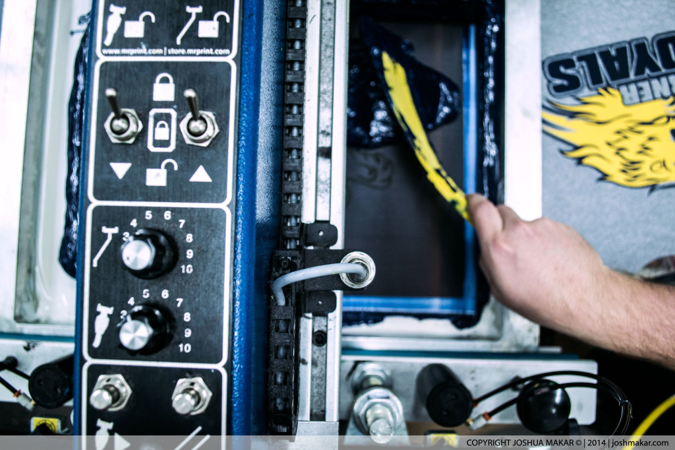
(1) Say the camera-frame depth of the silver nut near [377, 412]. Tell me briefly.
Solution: Looks like 24 centimeters.
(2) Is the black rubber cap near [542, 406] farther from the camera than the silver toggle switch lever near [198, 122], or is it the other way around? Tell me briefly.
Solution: Probably the black rubber cap.
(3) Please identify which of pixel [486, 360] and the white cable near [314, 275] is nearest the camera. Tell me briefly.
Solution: The white cable near [314, 275].
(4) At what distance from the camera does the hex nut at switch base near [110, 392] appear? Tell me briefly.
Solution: It's about 17 centimeters away.
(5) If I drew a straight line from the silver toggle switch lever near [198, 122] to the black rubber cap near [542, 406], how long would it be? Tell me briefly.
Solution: The distance is about 25 centimeters.
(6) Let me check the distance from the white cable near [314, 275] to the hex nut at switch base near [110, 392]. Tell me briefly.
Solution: Around 10 centimeters.
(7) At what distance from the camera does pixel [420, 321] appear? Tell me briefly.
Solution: About 32 centimeters from the camera.
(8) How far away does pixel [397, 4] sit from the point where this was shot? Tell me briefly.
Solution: Roughly 32 centimeters.
